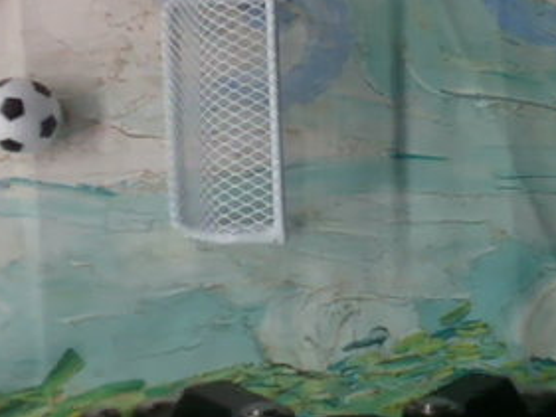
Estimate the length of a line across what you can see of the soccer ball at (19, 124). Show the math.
Physical span ≈ 3.1 cm
Opposite edges: (19, 80), (19, 151)
Apparent span = 151 − 80 = 71 px
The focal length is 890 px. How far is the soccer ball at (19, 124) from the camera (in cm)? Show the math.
Depth = focal length × physical span ÷ apparent span = 890 × 3.1 ÷ 71 = 38.9 cm
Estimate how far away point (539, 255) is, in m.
0.421
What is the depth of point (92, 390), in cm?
42.5
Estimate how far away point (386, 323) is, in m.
0.422
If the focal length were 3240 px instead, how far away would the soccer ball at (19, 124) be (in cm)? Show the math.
Depth = focal length × physical span ÷ apparent span = 3240 × 3.1 ÷ 71 = 141.5 cm
